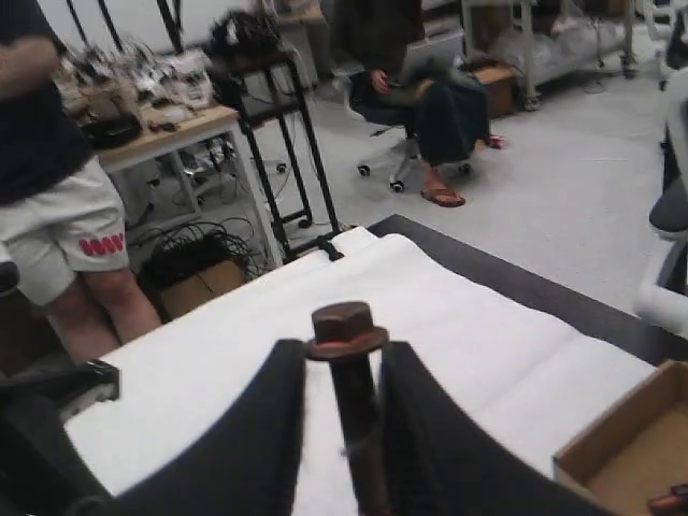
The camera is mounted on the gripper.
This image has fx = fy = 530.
Is it the rusty bolt at (x=346, y=326) or the spot at (x=515, y=139) that's closer to the camera?
[A] the rusty bolt at (x=346, y=326)
[B] the spot at (x=515, y=139)
A

Is it the spot at (x=305, y=224) or the spot at (x=500, y=356) that's closer to the camera?
[A] the spot at (x=305, y=224)
[B] the spot at (x=500, y=356)
B

Is it the spot at (x=644, y=214) or the spot at (x=641, y=52) that's closer to the camera?
[A] the spot at (x=641, y=52)
[B] the spot at (x=644, y=214)
B

Is it the spot at (x=429, y=137) or the spot at (x=398, y=488) that's closer to the camera?
[A] the spot at (x=398, y=488)
[B] the spot at (x=429, y=137)
A

what's the real distance the spot at (x=500, y=356) to the rusty bolt at (x=346, y=326)
[A] 0.05m
[B] 0.10m
[C] 0.48m
[D] 0.22m
C

Can you estimate how far the spot at (x=398, y=488) is from the spot at (x=644, y=214)?
[A] 10.42m
[B] 4.92m
[C] 22.05m
[D] 2.32m
D

